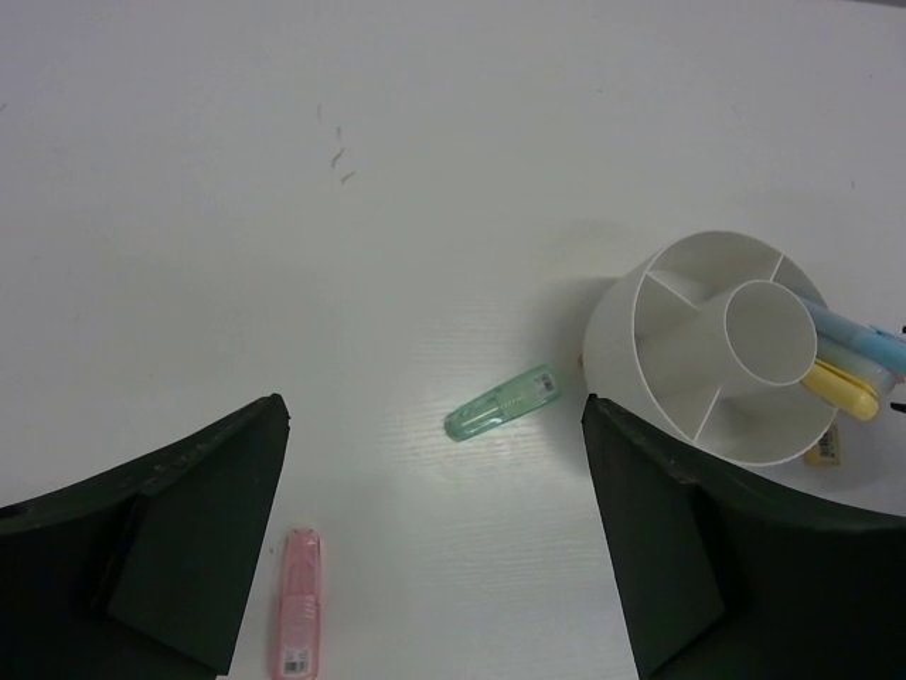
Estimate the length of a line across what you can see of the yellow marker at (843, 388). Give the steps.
Real span ~ 2.0 cm
Opposite edges: (835, 405), (850, 375)
Span in pixels = sqrt((850 - 835)**2 + (405 - 375)**2) = 34 px
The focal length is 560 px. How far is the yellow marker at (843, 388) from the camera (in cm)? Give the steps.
Distance = focal length * real span / span in pixels = 560 * 2.0 / 34 = 32.9 cm
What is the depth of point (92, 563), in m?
0.07
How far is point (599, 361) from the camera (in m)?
0.36
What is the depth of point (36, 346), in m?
0.34
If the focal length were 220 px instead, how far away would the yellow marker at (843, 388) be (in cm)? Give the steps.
Distance = focal length * real span / span in pixels = 220 * 2.0 / 34 = 12.9 cm
